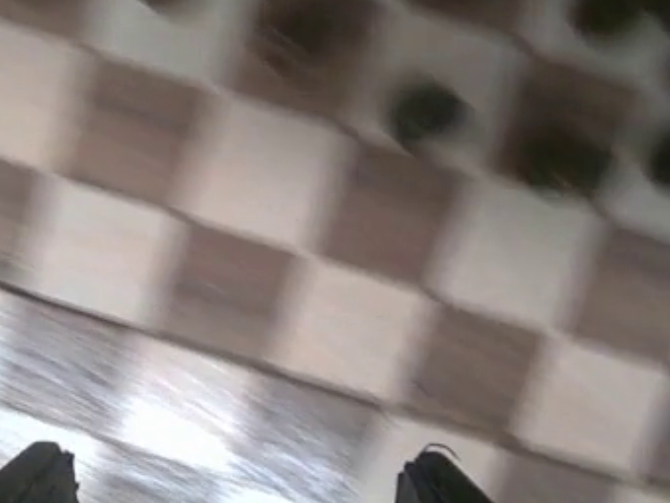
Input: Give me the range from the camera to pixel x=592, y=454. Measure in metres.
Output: Approximately 0.20 m.
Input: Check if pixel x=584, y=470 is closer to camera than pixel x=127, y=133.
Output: No.
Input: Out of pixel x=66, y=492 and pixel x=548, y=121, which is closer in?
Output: pixel x=66, y=492
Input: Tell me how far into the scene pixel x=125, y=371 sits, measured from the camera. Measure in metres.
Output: Around 0.18 m.
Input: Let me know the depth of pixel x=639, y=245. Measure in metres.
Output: Roughly 0.19 m from the viewpoint.
